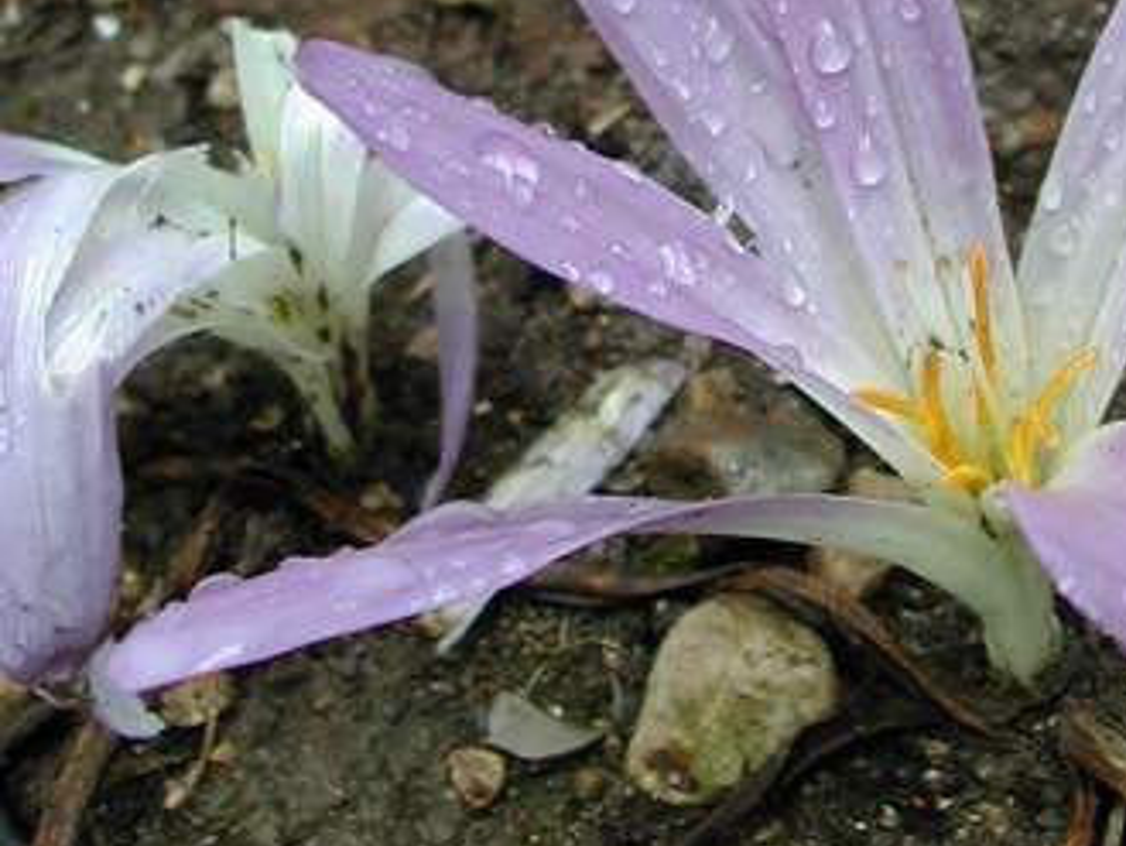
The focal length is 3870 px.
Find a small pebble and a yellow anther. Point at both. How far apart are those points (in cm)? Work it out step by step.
Small pebble: at (727, 697), depth ≈ 20.6 cm
Yellow anther: at (983, 316), depth ≈ 19.6 cm
Gap across the image ≈ 2.5 cm
Depth gap = 20.6 - 19.6 = 1.0 cm
Distance = √(gap across the image² + depth gap²) = √(2.5² + 1.0²) = 2.7 cm
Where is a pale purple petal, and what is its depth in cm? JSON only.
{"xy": [501, 560], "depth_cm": 17.8}
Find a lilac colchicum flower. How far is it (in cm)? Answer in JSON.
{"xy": [891, 128], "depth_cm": 20.2}
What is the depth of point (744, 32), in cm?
20.1
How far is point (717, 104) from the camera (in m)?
0.200
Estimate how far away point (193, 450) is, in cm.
22.5
